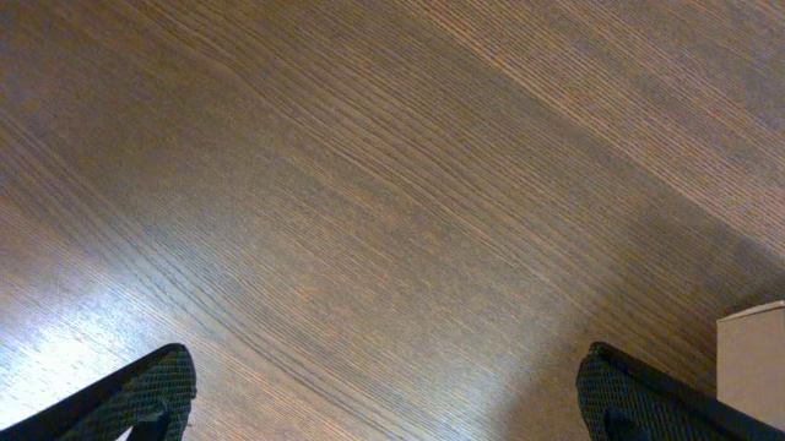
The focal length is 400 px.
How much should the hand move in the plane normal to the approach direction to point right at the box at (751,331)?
right 8.5in, down 3.6in
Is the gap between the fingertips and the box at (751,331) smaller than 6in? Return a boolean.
false
